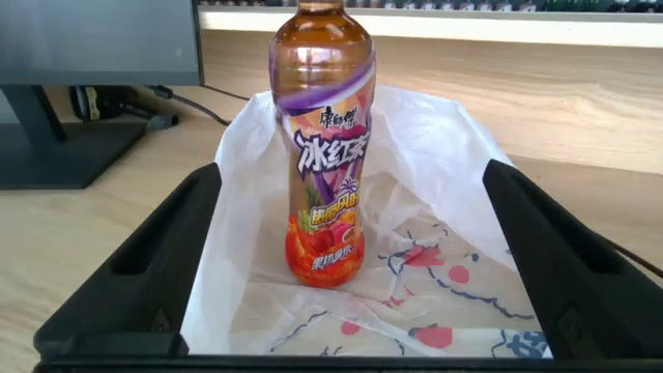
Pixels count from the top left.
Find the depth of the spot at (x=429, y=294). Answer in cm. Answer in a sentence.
Relative to the camera, the spot at (x=429, y=294) sits at a depth of 26.4 cm.

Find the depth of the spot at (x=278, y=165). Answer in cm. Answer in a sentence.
Relative to the camera, the spot at (x=278, y=165) sits at a depth of 27.7 cm.

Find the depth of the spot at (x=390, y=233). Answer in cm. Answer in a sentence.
Relative to the camera, the spot at (x=390, y=233) sits at a depth of 31.7 cm.

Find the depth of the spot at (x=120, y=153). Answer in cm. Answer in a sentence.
Relative to the camera, the spot at (x=120, y=153) sits at a depth of 47.1 cm.

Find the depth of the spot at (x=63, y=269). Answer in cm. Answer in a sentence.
Relative to the camera, the spot at (x=63, y=269) sits at a depth of 30.0 cm.

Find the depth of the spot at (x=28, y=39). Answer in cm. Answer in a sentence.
Relative to the camera, the spot at (x=28, y=39) sits at a depth of 39.3 cm.

